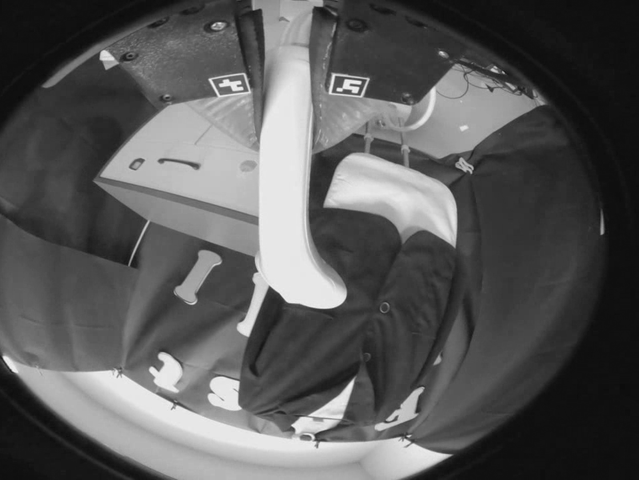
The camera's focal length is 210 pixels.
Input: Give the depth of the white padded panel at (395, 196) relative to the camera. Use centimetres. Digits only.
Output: 46.2
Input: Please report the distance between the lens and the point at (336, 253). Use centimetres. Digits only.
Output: 43.4
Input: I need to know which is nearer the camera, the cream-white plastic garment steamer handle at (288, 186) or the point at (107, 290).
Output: cream-white plastic garment steamer handle at (288, 186)
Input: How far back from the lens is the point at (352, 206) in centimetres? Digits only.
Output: 45.5
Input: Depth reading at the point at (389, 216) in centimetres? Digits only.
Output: 45.3
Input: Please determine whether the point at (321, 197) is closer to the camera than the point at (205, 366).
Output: Yes
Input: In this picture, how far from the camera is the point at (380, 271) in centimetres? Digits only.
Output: 42.9
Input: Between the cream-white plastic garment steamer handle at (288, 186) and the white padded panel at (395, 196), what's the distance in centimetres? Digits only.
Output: 40.2
